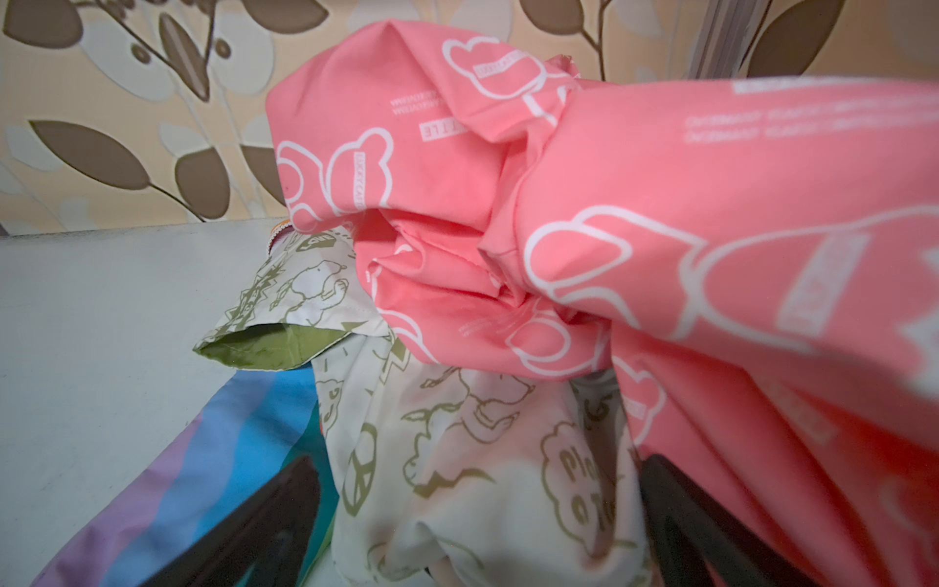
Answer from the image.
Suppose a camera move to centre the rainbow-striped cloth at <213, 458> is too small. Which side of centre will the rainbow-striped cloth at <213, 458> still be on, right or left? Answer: left
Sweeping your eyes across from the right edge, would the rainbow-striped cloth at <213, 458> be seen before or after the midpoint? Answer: after
